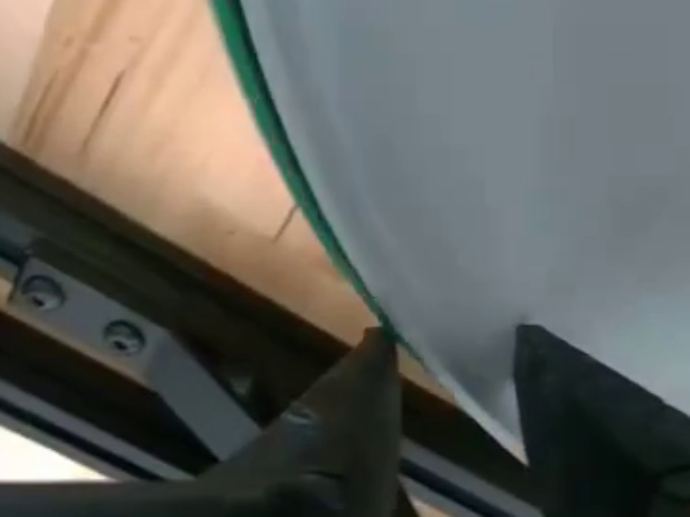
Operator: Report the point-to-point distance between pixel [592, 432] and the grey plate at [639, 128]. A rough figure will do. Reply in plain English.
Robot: The distance is about 6 centimetres.
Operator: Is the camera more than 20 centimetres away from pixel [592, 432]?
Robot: No.
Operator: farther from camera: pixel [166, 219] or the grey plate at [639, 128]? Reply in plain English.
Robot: My answer is pixel [166, 219].
